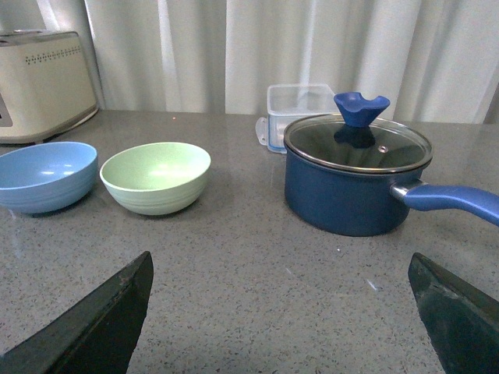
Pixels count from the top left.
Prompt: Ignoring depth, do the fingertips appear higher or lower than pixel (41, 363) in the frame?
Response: higher

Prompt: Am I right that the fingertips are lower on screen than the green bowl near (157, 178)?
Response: yes

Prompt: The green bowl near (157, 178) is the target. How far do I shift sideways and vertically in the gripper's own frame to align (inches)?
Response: 5.6 in to the left, 5.4 in down

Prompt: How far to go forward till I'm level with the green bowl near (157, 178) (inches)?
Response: ~12.4 in

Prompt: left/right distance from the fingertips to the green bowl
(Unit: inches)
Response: 5.6 in to the left

